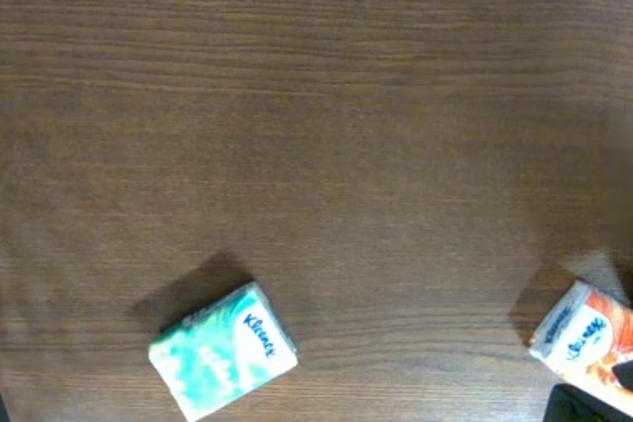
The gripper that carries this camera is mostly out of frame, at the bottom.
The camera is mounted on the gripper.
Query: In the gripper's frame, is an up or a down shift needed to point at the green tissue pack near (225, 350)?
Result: down
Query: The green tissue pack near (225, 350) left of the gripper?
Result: yes
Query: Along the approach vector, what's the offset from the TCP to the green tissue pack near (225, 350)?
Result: roughly 178 mm
